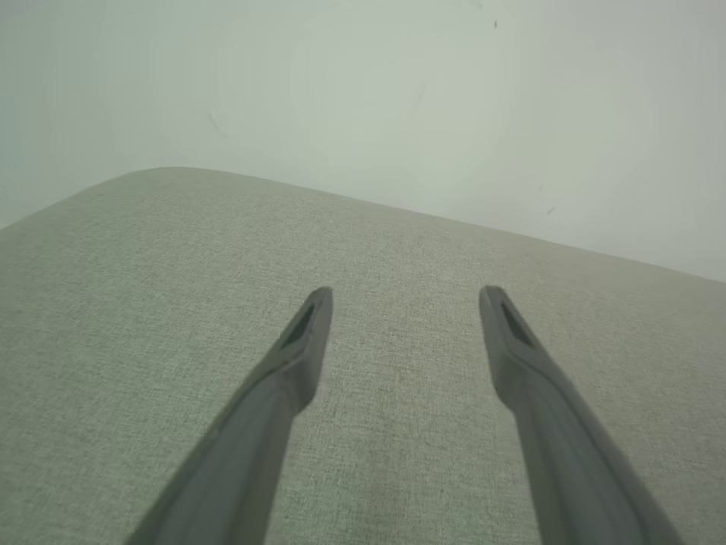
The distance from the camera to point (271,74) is 56.7 centimetres.
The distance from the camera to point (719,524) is 16.5 centimetres.
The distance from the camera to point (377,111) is 57.1 centimetres.
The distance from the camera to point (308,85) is 56.7 centimetres.
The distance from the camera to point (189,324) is 24.0 centimetres.
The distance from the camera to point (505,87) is 52.9 centimetres.
